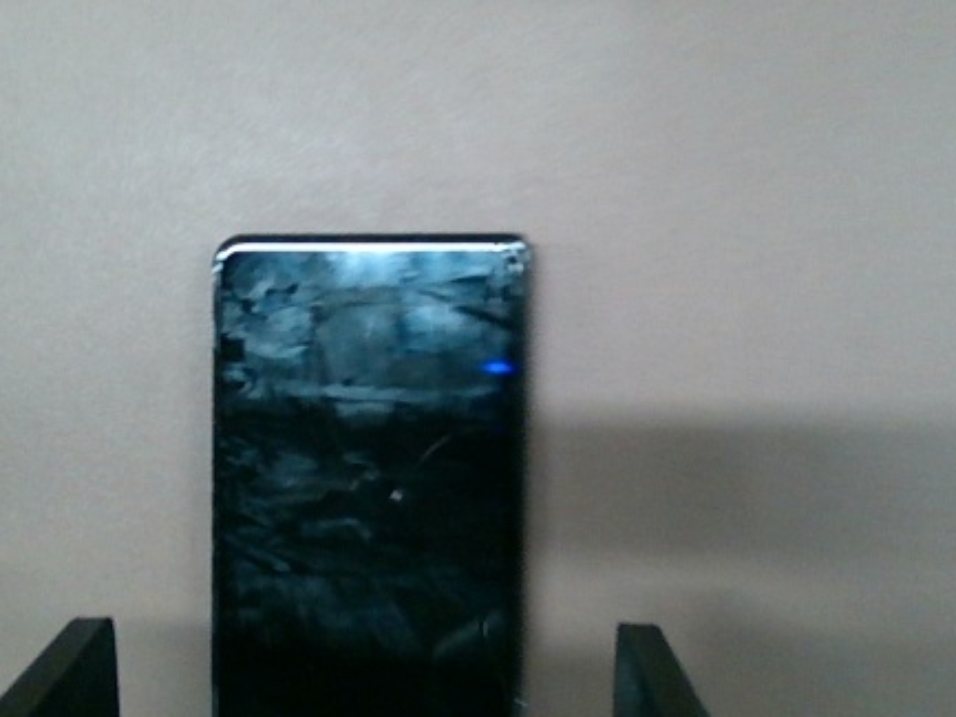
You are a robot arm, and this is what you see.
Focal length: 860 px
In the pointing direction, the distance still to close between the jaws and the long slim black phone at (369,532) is 3.6 cm.
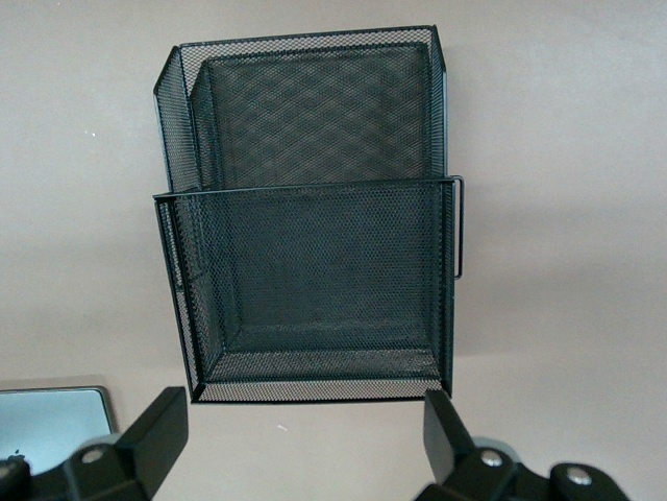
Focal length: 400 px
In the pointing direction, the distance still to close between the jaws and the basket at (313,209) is 32.3 cm.
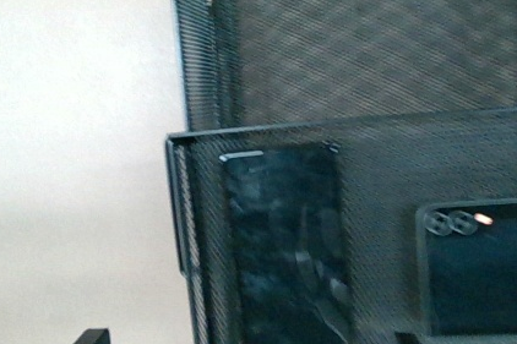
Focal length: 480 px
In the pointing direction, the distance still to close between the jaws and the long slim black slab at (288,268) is 12.6 cm.
